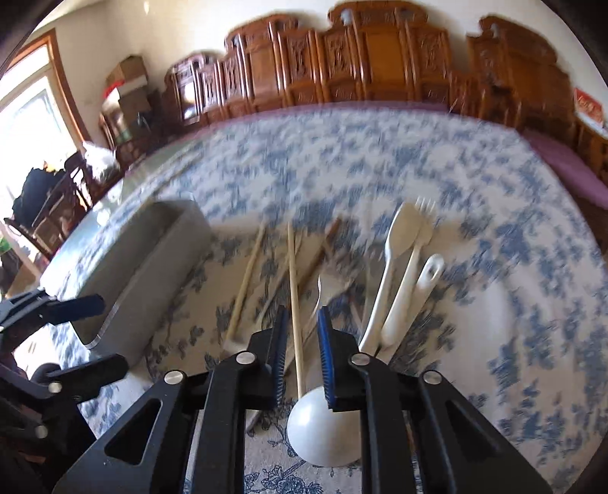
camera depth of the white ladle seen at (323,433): 4 inches
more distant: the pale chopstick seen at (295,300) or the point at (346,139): the point at (346,139)
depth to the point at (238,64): 42 inches
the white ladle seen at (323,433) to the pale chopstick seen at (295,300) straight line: 4 inches
